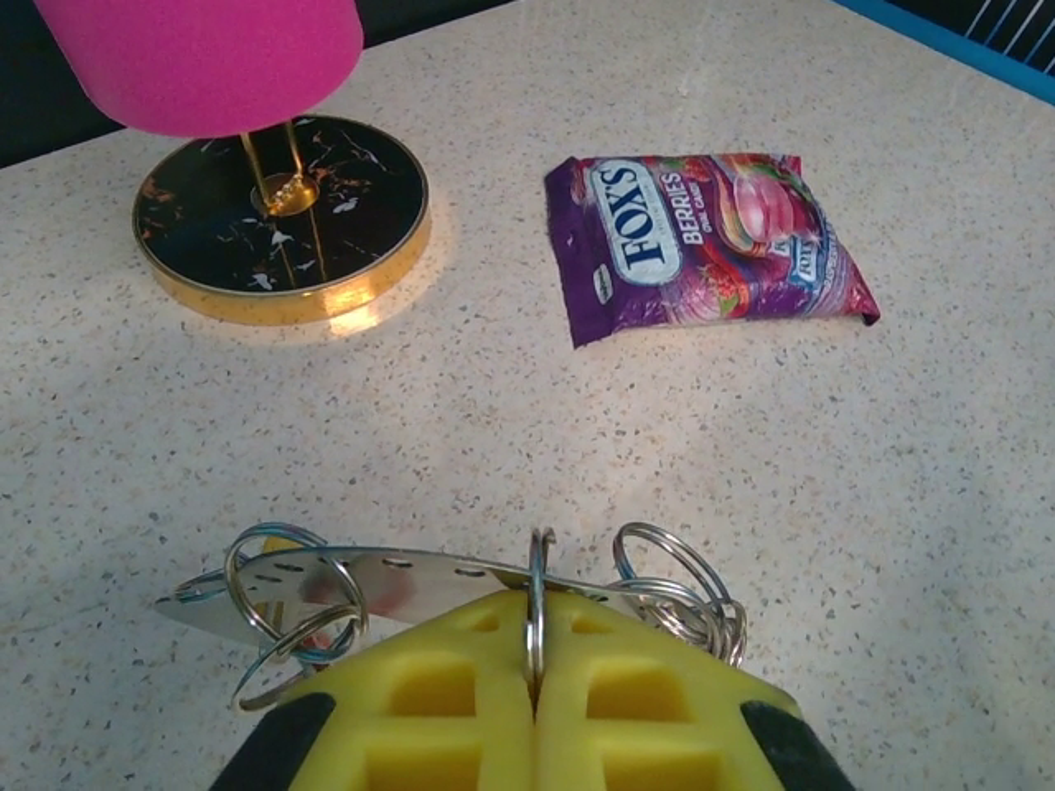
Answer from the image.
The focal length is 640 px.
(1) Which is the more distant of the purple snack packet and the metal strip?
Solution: The purple snack packet
